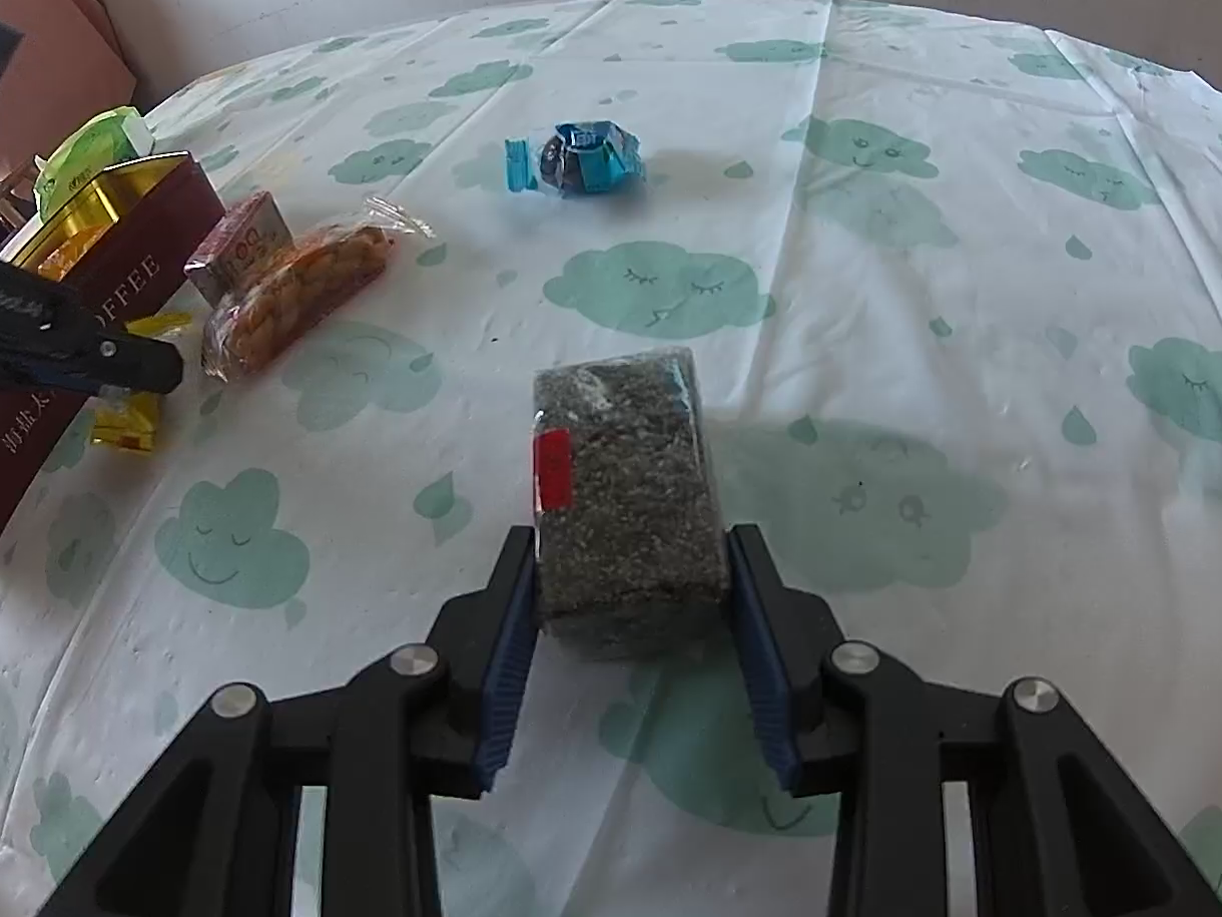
To help a person at the camera spot the yellow packet @ (128,420), should I tell them it's left or right of the dark speckled block @ (624,501)?
left

Would a leftward swipe starting at the dark speckled block @ (624,501), as seen by the camera, head toward the fried twists?
yes

Rotate the picture so its left edge becomes the top. Is the fried twists now below or above the blue candy @ (580,160)?
above

If the camera faces along -z, as in OpenGL, which would have the larger z coordinate, the dark speckled block @ (624,501) or the yellow packet @ (128,420)?
the dark speckled block

Suppose someone stood far beyond both objects, looking straight back toward the camera. Which would be nearer to them, the fried twists or the dark speckled block @ (624,501)?
the fried twists

Sweeping a ruler's edge bottom-to-top across the picture, which object does it meet first, the fried twists or the dark speckled block @ (624,501)?
the dark speckled block

